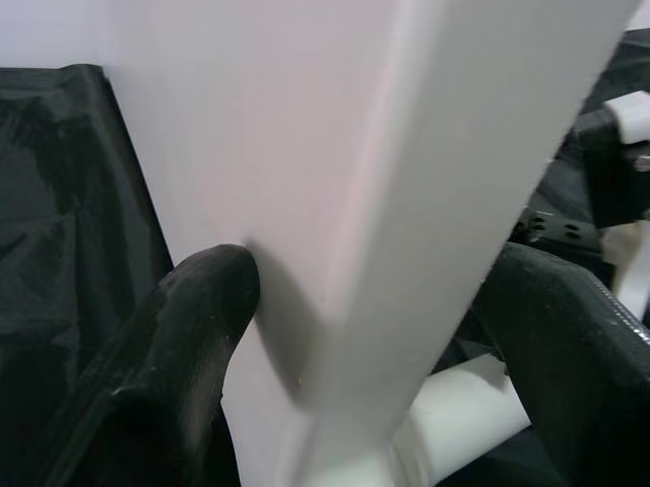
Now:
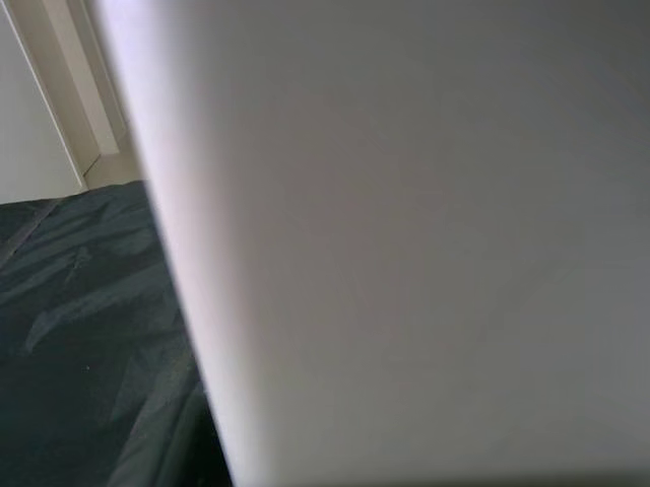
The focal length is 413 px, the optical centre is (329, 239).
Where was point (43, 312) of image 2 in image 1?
out of view
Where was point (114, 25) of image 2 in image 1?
out of view
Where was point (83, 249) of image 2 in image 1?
out of view
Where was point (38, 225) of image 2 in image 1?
out of view
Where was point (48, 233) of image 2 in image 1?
out of view
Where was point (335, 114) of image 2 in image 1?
out of view
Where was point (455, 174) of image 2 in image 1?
out of view
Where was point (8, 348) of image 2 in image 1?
out of view
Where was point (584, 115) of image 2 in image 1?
out of view
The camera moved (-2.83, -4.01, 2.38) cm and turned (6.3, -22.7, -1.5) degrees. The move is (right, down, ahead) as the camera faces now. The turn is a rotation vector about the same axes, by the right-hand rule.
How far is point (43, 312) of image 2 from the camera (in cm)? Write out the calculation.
Match in image 1: out of view, so can't triangulate
Depth ≈ 30.2 cm
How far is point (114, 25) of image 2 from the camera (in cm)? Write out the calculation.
Match in image 1: out of view, so can't triangulate
Depth ≈ 4.5 cm
